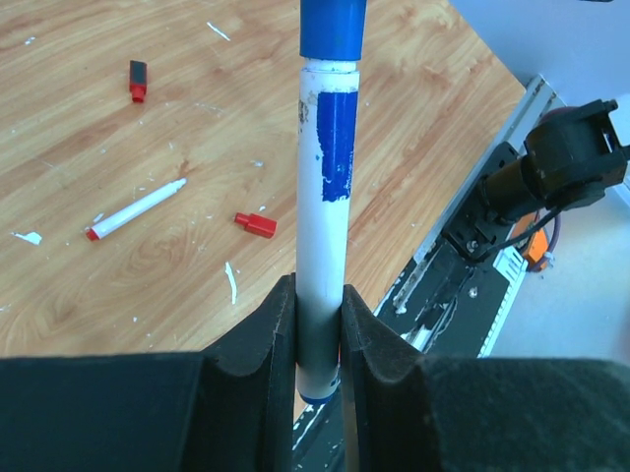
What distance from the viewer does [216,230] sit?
1.020 feet

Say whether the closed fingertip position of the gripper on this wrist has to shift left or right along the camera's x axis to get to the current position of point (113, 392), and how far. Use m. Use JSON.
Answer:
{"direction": "left", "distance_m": 0.017}

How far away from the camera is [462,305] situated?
0.400 meters

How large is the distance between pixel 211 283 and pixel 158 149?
0.386 feet

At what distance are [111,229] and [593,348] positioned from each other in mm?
545

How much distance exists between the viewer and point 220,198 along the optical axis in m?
0.321

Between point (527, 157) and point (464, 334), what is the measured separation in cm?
19.7

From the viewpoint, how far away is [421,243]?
0.404 metres

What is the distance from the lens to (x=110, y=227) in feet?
0.886

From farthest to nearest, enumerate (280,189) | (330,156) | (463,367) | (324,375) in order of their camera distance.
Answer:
(280,189), (324,375), (330,156), (463,367)

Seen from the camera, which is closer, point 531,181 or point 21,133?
point 21,133

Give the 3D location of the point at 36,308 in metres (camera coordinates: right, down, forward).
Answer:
(-0.182, 0.044, 0.243)

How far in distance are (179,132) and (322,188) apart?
0.264 meters

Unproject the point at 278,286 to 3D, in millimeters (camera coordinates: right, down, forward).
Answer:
(-15, 16, 132)

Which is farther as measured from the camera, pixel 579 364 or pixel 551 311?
pixel 551 311

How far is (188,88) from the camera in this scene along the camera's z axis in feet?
1.114

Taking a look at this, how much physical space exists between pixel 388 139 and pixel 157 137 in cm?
24.1

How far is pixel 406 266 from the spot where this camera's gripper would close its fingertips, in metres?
0.252

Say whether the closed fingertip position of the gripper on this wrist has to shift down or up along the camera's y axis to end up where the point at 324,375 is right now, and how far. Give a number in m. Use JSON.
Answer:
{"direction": "down", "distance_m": 0.026}

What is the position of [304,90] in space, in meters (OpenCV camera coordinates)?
(-0.004, -0.036, 0.093)

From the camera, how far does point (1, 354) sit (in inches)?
9.02

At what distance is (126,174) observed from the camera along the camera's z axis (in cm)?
29.4

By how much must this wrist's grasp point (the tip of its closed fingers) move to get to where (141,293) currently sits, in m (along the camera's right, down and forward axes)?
(-0.128, 0.020, 0.124)

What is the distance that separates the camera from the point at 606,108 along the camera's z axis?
34.2 cm

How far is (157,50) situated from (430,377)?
386mm

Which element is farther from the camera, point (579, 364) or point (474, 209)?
point (474, 209)

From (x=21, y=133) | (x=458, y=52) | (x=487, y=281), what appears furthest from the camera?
(x=458, y=52)
